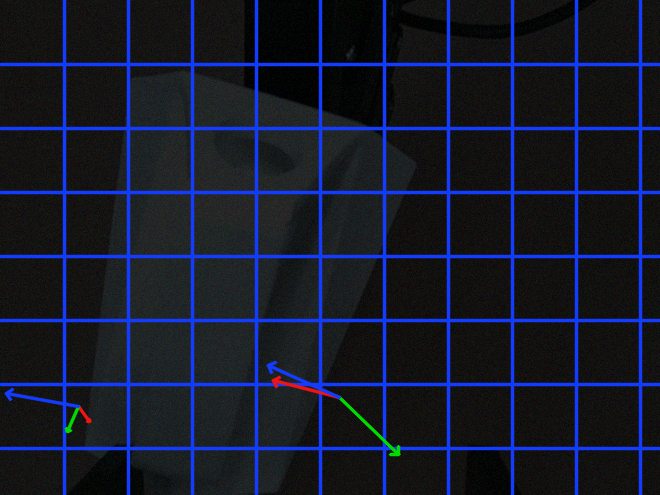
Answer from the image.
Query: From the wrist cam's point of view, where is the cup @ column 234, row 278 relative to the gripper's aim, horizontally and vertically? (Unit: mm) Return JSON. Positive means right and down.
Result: {"right_mm": -14, "down_mm": -63}
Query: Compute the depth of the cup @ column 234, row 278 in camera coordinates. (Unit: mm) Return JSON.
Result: {"estimate_mm": 126}
